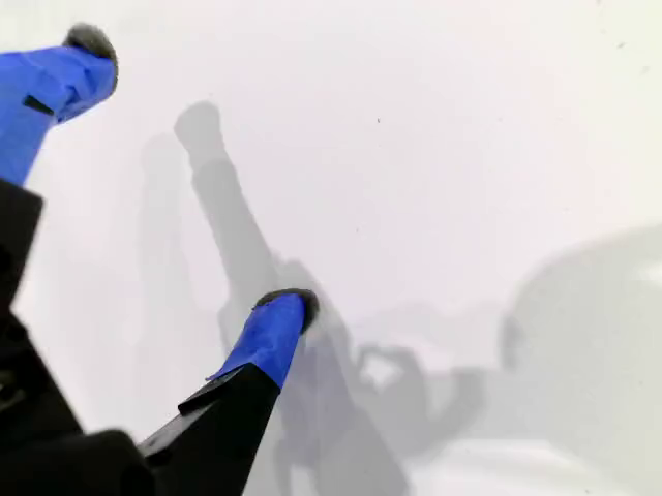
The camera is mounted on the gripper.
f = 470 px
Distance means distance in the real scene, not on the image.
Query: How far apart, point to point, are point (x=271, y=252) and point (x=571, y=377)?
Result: I'd say 78 mm.
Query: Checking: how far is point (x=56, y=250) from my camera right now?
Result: Estimated at 171 mm.
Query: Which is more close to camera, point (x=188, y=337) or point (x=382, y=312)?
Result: It looks like point (x=382, y=312) is nearer.
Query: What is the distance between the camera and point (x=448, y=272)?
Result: It's 107 mm away.
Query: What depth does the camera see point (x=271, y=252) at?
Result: Roughly 127 mm from the viewpoint.
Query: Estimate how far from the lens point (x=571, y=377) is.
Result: I'd estimate 101 mm.
